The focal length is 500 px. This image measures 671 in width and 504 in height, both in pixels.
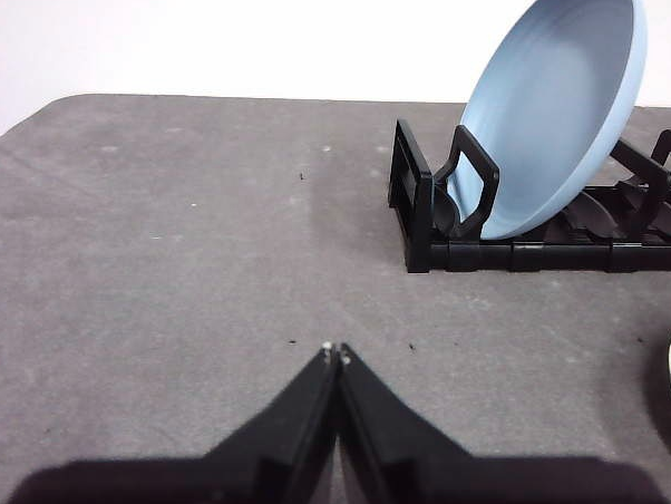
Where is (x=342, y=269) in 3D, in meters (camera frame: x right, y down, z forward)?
(0.005, 0.013, 0.373)

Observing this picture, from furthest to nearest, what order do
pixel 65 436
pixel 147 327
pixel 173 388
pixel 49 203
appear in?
pixel 49 203 > pixel 147 327 > pixel 173 388 > pixel 65 436

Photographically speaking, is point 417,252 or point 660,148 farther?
point 660,148

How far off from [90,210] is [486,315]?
1.083 feet

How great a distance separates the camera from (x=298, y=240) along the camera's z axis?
0.404 meters

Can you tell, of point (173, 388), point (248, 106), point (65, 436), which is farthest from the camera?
point (248, 106)

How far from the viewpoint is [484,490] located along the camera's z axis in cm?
5.2

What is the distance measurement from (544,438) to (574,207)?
0.784ft

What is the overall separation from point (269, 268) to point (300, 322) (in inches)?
2.55

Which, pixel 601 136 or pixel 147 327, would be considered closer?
pixel 601 136

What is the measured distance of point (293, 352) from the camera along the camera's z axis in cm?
29.8

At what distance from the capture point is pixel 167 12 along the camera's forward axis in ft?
2.203

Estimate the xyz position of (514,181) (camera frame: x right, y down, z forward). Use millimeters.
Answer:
(139, -55, 394)

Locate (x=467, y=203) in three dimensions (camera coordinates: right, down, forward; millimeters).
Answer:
(115, -42, 441)

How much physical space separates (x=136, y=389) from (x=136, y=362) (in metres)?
0.020

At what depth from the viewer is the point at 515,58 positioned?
1.390 ft

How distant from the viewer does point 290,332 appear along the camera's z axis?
12.31 inches

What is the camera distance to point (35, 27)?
669 millimetres

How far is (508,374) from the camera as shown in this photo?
29.1 cm

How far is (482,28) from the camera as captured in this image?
70.7cm

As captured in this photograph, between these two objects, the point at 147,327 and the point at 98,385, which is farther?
the point at 147,327

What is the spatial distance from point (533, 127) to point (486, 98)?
6.5 centimetres

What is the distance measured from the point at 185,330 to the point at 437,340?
0.509 ft
